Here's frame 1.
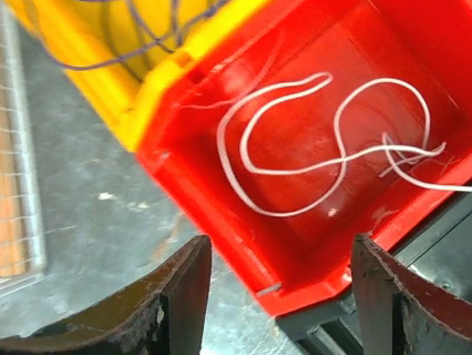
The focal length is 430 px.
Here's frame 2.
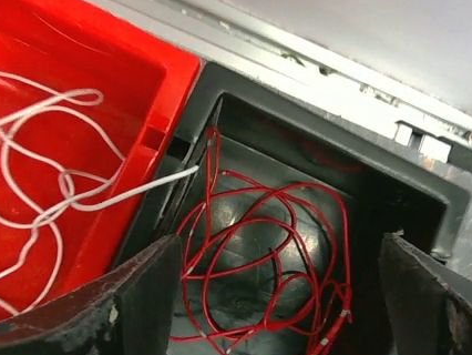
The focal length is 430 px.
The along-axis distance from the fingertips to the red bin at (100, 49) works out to 0.072 m.
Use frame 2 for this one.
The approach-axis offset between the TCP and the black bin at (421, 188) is 0.032 m.
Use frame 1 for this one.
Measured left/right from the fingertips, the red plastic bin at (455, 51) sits 0.093 m to the right.
